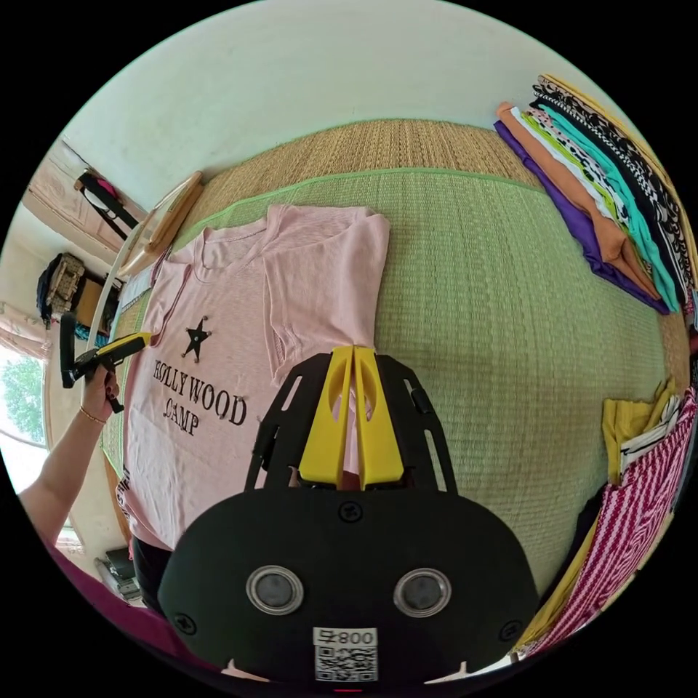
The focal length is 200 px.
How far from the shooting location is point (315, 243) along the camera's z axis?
9.52 inches

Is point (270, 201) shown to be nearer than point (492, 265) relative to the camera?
No

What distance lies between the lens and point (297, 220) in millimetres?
258

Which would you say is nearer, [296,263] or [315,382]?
[315,382]

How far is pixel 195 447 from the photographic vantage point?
239 mm

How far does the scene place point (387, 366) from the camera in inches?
4.09

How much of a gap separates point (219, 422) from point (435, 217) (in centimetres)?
38.9

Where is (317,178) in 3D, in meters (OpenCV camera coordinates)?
(-0.058, -0.309, 0.277)

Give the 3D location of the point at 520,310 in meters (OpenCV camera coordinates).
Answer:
(0.181, -0.047, 0.169)

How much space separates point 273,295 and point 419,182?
0.886ft

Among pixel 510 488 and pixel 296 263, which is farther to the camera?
pixel 296 263

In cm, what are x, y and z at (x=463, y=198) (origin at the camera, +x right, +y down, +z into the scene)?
(15.7, -21.6, 20.7)

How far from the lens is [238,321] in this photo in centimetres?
25.6

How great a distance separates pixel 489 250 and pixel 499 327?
97 millimetres

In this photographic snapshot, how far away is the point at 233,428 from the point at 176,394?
0.15 m

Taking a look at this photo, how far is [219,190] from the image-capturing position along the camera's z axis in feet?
1.27

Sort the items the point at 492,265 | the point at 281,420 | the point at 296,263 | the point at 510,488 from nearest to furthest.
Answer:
the point at 281,420, the point at 510,488, the point at 492,265, the point at 296,263

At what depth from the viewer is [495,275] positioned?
7.17 inches

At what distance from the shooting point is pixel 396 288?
0.21 m

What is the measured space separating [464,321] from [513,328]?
55mm

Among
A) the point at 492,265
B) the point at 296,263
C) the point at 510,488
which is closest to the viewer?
the point at 510,488

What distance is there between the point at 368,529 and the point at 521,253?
0.974 feet

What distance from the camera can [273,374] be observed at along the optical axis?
0.22 m
